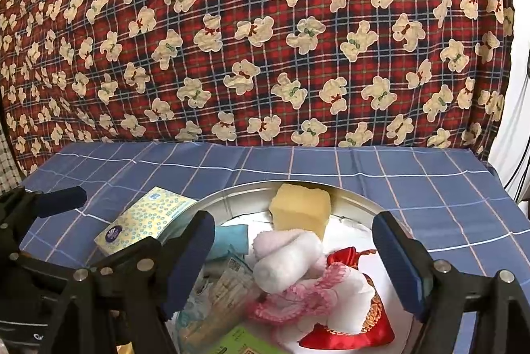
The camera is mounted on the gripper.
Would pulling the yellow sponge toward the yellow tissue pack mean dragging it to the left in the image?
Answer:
yes
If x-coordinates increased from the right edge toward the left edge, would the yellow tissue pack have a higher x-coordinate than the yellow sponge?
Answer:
yes
